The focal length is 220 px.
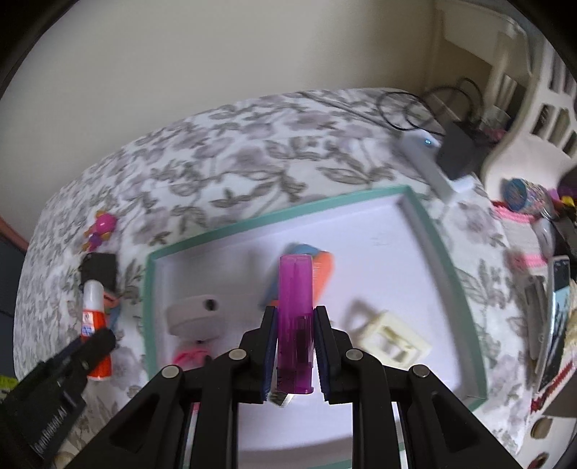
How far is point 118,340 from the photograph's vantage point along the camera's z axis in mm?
200

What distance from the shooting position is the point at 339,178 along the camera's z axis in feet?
0.83

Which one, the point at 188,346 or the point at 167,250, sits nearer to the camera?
the point at 188,346

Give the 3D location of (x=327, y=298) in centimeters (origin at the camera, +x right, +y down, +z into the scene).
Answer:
(3.2, 3.9, 19.6)

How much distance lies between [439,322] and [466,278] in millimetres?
63

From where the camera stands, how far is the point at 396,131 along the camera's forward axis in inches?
11.14

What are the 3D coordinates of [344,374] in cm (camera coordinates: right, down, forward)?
(2.0, 4.5, 7.3)

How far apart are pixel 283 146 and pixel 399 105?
0.854 feet

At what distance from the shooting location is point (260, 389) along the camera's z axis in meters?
0.07

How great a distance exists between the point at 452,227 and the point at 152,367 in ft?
1.16

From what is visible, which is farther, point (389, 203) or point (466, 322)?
point (389, 203)

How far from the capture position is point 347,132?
0.29 metres

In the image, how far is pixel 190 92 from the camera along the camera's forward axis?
0.34 m

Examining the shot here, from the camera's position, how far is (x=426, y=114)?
0.31 meters

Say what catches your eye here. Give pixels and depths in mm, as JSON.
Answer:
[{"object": "bedspread", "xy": [252, 152], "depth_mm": 291}, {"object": "purple case", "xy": [295, 317], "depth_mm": 120}]

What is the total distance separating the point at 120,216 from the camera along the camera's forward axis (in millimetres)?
283

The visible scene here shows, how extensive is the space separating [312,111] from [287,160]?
0.14m

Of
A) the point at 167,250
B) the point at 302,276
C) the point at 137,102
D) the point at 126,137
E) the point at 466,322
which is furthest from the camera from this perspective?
the point at 126,137
